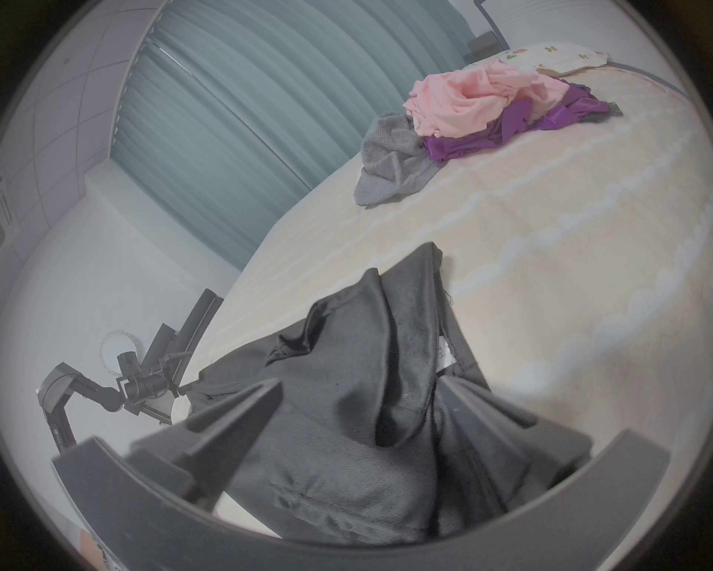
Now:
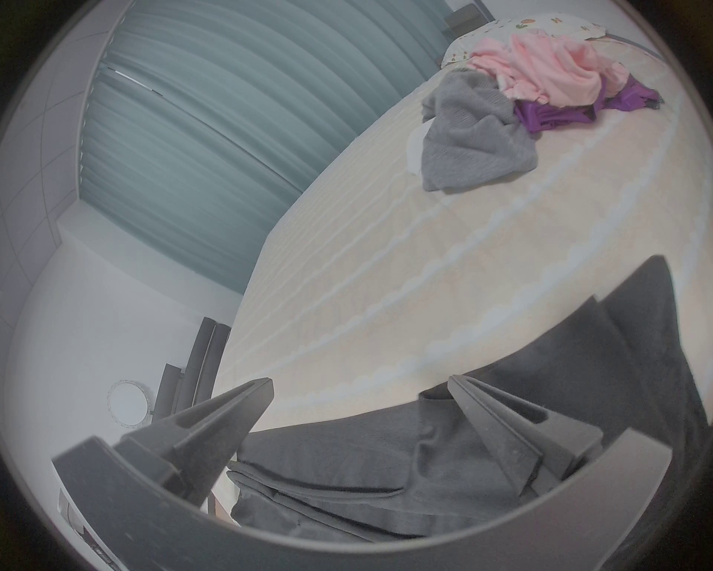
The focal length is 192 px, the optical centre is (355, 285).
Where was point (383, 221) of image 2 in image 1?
[329, 224]
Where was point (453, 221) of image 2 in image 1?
[355, 227]
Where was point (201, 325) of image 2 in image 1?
[202, 295]
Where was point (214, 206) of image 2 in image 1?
[231, 188]
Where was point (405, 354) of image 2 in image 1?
[297, 303]
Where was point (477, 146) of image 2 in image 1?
[382, 175]
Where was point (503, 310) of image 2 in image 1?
[343, 281]
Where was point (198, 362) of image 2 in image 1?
[191, 328]
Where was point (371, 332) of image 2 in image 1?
[291, 292]
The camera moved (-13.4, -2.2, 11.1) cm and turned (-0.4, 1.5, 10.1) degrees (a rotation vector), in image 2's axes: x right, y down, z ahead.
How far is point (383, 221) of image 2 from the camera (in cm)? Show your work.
In image 1: (329, 224)
Lens distortion: small
With the camera's turn undone = (329, 224) rotated by (0.4, -1.5, -10.1) degrees = (313, 228)
Disparity in x = 313 − 383 = -70 px
Pixels from centre = 313 − 355 = -42 px
Depth = (focal length × move right − pixels from centre × move ahead) ÷ disparity = (192 × (-13.4) − (-42) × 11.1) ÷ (-70) = (-2572.8 − (-466.2)) ÷ (-70) = -2106.6 ÷ (-70) = 30.1 cm
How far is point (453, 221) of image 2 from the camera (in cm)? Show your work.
In image 1: (355, 227)
Lens distortion: too large to triangulate
Depth ≈ 19.5 cm
